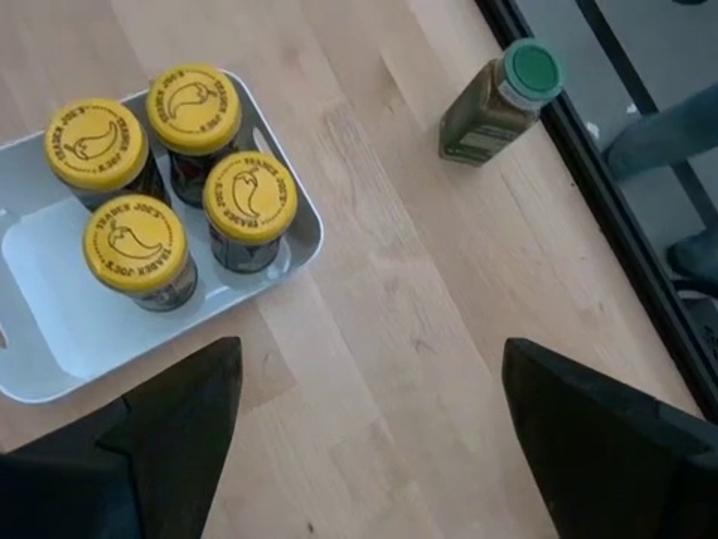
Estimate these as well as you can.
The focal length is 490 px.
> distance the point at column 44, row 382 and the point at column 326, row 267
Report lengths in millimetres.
200 mm
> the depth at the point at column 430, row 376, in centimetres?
37.6 cm
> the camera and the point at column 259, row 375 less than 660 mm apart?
Yes
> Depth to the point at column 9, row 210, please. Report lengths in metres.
0.303 m
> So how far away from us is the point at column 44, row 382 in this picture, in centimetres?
26.9 cm
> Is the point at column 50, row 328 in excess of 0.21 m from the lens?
Yes
